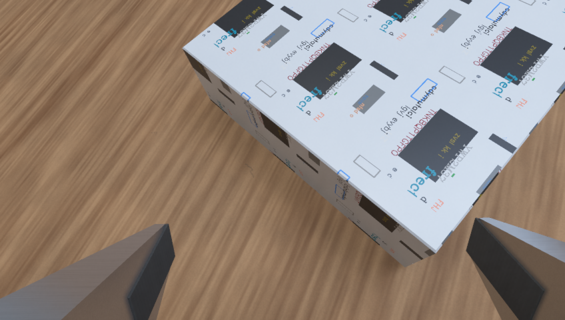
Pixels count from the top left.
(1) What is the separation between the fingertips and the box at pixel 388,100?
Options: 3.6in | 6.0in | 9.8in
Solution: 3.6in
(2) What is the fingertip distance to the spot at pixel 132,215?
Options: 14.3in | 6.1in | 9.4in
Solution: 6.1in
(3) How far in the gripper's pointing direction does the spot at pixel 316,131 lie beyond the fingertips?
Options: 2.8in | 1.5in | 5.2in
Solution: 2.8in
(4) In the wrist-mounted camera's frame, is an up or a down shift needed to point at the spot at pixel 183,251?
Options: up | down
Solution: down
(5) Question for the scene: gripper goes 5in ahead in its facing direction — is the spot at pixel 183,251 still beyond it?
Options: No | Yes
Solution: No
